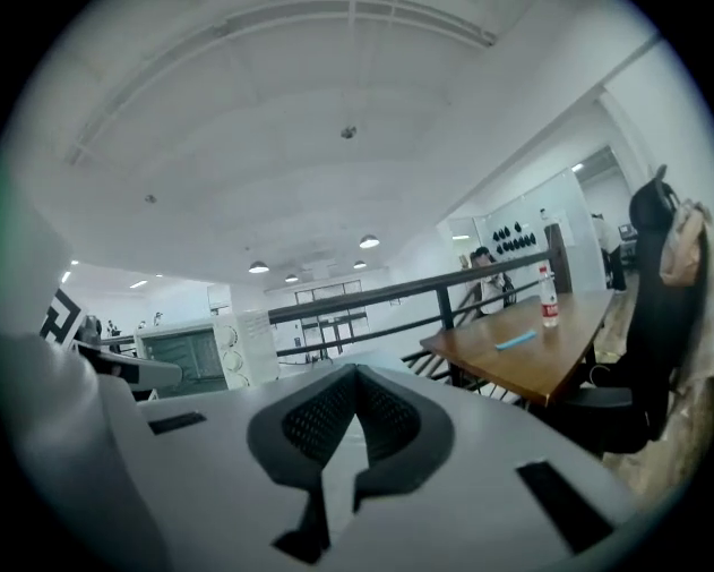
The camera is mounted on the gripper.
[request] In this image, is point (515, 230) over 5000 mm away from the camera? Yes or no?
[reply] No.
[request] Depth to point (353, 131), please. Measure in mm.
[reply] It's roughly 1600 mm from the lens.
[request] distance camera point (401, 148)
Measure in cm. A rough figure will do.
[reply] Roughly 256 cm.
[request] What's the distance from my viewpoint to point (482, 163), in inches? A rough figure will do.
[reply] Approximately 64 in.
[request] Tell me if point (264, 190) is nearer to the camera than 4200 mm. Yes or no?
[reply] Yes.
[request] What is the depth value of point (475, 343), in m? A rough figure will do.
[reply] I'd estimate 0.54 m.
